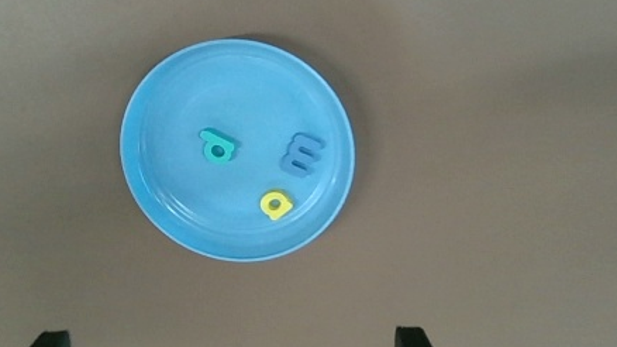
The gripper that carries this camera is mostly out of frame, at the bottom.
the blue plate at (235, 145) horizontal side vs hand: Left
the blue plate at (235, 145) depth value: 0.471 m
